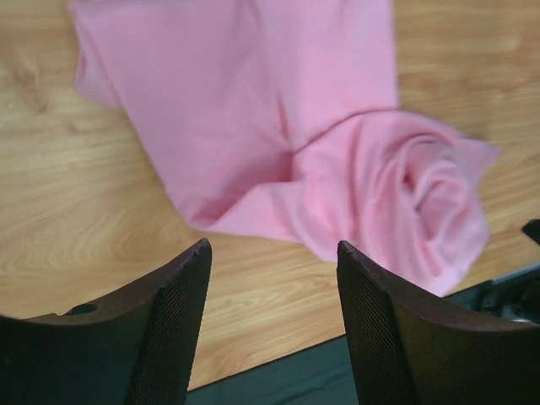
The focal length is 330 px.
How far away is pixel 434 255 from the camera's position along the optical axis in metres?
0.270

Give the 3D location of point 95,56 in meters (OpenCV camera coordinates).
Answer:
(-0.115, -0.095, 0.208)

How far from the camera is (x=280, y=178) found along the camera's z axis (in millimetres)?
275

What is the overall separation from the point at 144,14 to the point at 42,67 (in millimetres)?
71

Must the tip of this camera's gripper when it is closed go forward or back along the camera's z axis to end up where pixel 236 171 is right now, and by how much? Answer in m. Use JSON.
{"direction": "forward", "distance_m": 0.116}

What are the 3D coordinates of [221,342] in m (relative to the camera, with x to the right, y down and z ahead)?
(-0.052, 0.133, 0.315)

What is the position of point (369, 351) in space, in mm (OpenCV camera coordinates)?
(28, 44, 98)

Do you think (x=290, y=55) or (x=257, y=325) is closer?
(x=290, y=55)

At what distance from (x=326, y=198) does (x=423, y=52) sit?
0.527 feet

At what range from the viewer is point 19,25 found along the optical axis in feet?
0.625

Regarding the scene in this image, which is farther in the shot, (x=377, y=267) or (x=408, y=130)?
(x=408, y=130)

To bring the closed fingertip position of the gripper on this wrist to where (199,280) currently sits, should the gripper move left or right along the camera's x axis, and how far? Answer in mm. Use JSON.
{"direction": "left", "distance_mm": 28}

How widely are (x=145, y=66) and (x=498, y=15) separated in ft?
1.072

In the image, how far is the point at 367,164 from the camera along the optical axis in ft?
0.949

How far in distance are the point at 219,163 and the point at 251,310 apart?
147 mm

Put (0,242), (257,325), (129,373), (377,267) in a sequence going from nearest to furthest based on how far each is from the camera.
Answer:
(129,373)
(377,267)
(0,242)
(257,325)

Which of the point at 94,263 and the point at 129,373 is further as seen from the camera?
the point at 94,263

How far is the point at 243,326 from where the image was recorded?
0.318m

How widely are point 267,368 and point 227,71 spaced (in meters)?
0.291

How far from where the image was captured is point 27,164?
21.3 cm

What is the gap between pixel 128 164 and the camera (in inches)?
9.26

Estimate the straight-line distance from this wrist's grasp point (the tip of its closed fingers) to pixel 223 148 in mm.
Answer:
131

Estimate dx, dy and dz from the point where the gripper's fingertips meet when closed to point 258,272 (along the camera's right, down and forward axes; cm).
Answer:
(-1.5, 4.2, 15.6)

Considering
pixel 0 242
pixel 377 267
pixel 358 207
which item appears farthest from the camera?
pixel 358 207

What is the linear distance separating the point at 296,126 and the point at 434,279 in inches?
6.79

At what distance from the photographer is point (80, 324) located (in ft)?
0.180

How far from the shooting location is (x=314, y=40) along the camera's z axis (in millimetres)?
255
